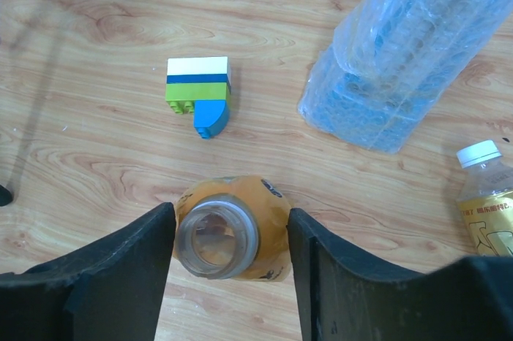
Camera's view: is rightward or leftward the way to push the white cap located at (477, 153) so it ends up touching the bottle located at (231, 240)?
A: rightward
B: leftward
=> B
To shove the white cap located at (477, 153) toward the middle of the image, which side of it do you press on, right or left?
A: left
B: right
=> B
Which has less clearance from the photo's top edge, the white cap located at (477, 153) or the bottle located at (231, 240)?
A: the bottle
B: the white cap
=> B
